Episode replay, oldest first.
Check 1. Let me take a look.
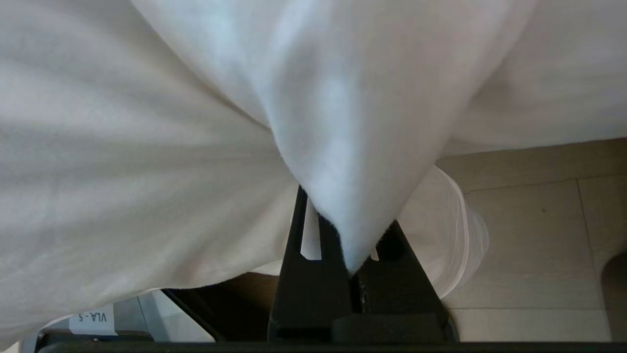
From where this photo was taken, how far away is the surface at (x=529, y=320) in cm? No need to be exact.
54
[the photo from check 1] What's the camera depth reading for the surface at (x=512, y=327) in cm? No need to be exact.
55
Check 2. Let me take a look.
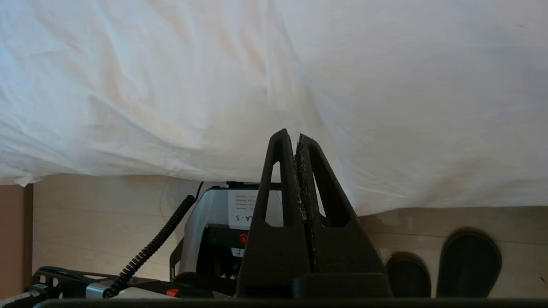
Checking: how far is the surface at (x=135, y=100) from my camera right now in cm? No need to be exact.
37
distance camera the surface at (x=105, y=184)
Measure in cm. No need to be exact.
128
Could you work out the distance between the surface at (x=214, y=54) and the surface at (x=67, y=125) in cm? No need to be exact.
30
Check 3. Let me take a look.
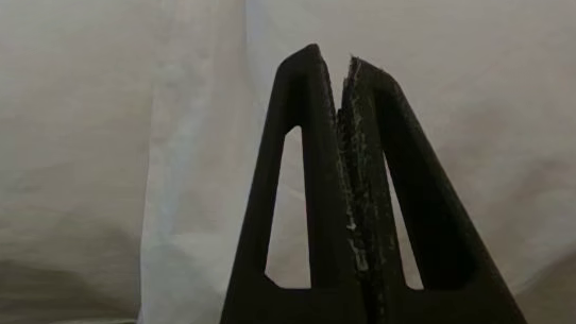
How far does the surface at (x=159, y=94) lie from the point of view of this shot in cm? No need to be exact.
35
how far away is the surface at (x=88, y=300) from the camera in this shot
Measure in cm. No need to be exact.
41
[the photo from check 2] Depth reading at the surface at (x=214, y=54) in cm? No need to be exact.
29
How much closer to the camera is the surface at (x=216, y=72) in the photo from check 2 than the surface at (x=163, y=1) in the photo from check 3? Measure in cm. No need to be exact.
6
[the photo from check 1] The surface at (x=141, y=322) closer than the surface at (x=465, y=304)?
Yep
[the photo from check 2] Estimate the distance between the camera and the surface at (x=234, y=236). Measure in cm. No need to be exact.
71
